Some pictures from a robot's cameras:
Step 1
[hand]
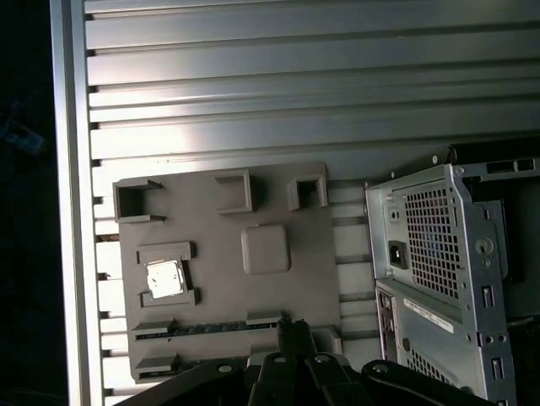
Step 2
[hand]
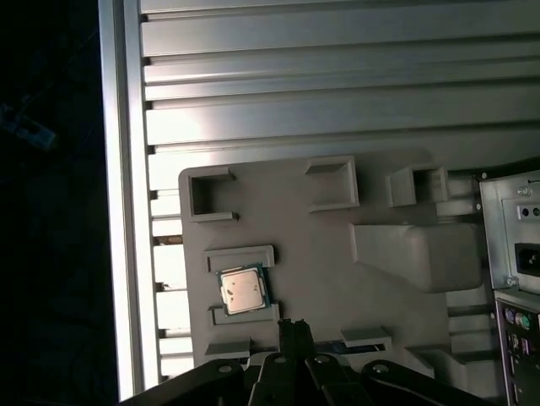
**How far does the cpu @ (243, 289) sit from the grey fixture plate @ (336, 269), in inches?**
3.2

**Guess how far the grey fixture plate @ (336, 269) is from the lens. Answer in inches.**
11.1

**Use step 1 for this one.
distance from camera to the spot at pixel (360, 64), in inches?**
14.0

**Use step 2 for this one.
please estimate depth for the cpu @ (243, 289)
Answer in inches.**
10.5

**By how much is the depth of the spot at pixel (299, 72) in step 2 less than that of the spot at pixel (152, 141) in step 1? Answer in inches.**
2.2

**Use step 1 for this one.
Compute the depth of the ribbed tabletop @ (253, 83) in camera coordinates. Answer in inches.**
14.0

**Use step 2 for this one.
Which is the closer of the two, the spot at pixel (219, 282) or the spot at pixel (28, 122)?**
spot at pixel (219, 282)

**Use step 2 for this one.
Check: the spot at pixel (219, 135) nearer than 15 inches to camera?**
Yep

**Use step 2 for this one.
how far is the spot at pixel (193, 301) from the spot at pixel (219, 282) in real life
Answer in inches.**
1.3

